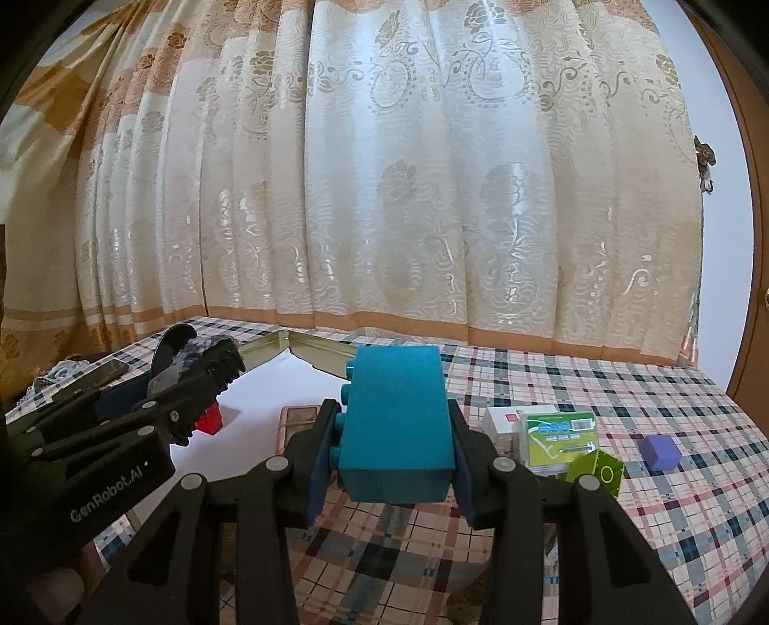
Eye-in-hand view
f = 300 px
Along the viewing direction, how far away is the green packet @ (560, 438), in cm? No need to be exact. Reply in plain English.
From the lens, the green packet @ (560, 438) is about 20 cm away.

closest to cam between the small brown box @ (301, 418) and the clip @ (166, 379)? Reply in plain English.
Looking at the small brown box @ (301, 418) and the clip @ (166, 379), what sits nearer the lens is the clip.

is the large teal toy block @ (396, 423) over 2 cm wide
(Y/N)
Y.

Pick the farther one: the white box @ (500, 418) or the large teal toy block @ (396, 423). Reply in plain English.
Out of the white box @ (500, 418) and the large teal toy block @ (396, 423), the one further from the camera is the white box.

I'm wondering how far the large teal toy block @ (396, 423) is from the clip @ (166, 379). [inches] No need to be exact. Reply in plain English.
The direct distance between the clip @ (166, 379) and the large teal toy block @ (396, 423) works out to 5 in.

